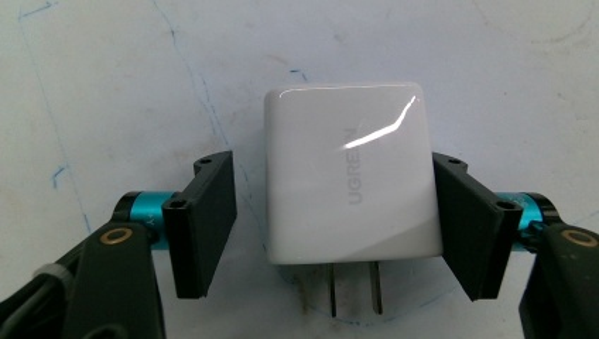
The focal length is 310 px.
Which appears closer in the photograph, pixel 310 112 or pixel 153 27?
pixel 310 112

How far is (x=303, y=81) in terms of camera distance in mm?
115

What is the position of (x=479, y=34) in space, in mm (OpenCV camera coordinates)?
(71, -53, 119)

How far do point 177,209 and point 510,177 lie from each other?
0.361 ft

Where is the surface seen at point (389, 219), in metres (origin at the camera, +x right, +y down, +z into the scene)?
(0.023, 0.013, 0.078)

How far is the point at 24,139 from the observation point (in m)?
0.110

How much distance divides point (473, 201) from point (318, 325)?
6.2 cm

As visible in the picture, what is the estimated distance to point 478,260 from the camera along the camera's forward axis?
6.7 centimetres

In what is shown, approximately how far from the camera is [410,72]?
0.116 metres

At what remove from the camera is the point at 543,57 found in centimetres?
11.7

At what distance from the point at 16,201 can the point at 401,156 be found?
12.8 centimetres

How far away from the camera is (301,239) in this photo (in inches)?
3.00

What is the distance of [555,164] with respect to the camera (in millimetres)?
109

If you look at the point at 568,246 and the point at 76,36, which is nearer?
the point at 568,246

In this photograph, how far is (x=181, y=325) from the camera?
9.8cm

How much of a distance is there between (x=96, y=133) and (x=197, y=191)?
0.066 metres

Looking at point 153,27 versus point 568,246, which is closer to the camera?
point 568,246

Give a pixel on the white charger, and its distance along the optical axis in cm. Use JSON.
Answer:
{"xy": [349, 181], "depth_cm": 7.9}
